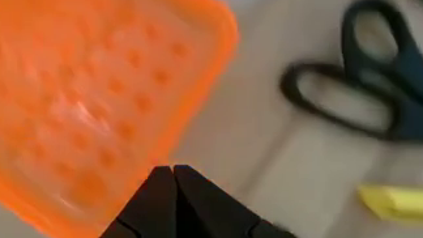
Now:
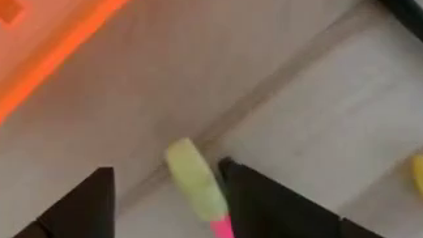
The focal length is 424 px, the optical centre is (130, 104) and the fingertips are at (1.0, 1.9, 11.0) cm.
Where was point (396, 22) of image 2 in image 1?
[316, 118]
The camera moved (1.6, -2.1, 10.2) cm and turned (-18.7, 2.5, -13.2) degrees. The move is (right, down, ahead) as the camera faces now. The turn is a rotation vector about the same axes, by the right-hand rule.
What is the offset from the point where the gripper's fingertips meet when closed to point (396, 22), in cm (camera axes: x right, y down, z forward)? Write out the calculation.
Same point in image 1: (316, 118)
Lens distortion: small
Without the rotation = (316, 118) rotated by (18.7, -2.5, 13.2) degrees = (307, 20)
Shift in x = 307 - 396 = -89 px
Pixels from centre = 307 - 130 = 177 px
Depth = (focal length × move right - pixels from centre × move ahead) / shift = (424 × 1.6 - 177 × 10.2) / (-89) = (678.4 - 1805.4) / (-89) = -1127 / (-89) = 12.7 cm
Right of the camera = (x - centre x) × depth / focal length = (396 - 130) × 12.7 / 424 = 8.0 cm
Down from the camera = (y - centre y) × depth / focal length = (22 - 104) × 12.7 / 424 = -2.5 cm
From the fingertips = (right, down, depth) - fingertips = (8.0, -2.5, 12.7) - (1.0, 1.9, 11.0) = (7.0, -4.4, 1.7) cm
Would the fingertips close on that exact spot? no
